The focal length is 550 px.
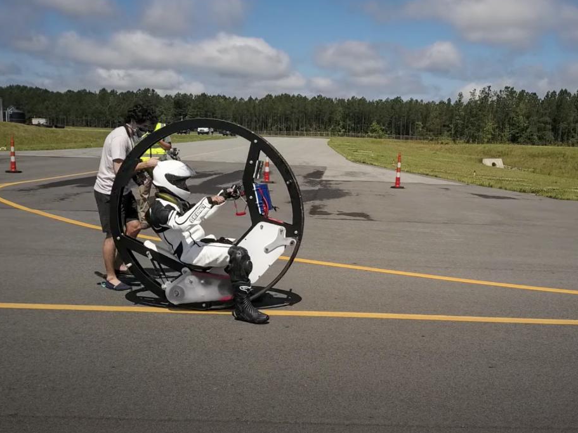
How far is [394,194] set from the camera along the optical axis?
52.7ft

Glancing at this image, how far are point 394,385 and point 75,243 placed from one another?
19.6 ft

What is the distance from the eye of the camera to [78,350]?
14.1 ft

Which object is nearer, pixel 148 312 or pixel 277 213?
pixel 148 312

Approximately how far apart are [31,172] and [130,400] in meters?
17.6

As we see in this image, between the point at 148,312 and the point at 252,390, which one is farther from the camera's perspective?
the point at 148,312

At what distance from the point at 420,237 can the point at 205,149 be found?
98.6ft

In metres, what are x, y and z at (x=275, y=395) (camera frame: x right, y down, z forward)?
(-0.09, 1.20, 3.68)

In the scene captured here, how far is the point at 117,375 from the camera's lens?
3896 mm

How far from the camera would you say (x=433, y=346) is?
461cm

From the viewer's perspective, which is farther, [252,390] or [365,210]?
[365,210]

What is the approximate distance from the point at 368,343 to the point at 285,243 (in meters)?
1.21

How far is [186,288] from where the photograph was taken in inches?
206

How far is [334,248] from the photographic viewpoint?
8.54 metres

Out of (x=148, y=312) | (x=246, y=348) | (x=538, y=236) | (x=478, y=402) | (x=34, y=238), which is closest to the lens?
(x=478, y=402)

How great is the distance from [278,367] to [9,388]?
184 centimetres

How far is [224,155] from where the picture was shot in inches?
1272

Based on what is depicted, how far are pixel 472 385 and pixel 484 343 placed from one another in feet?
2.87

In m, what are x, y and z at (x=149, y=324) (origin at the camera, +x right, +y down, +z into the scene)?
(-1.26, 0.98, 4.95)

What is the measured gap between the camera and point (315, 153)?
132ft

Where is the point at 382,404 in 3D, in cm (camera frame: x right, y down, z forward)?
(61, 123, 359)

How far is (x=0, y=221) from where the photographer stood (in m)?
9.90

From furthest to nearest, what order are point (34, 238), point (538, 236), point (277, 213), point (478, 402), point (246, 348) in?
point (277, 213) > point (538, 236) > point (34, 238) > point (246, 348) > point (478, 402)
